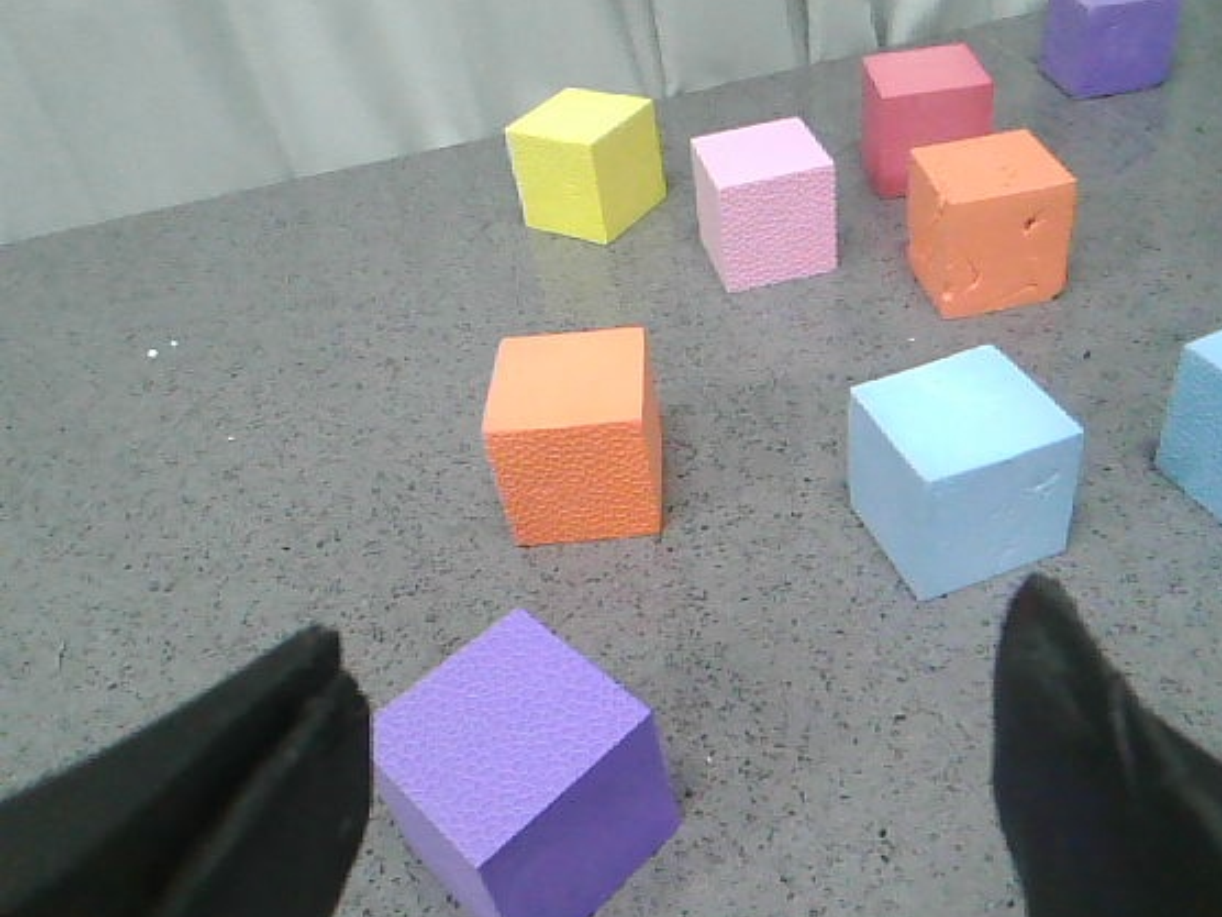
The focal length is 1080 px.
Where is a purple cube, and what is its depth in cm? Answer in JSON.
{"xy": [519, 761], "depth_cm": 28.5}
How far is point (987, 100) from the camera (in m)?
0.579
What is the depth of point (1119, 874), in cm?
8.8
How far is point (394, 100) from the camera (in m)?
0.707
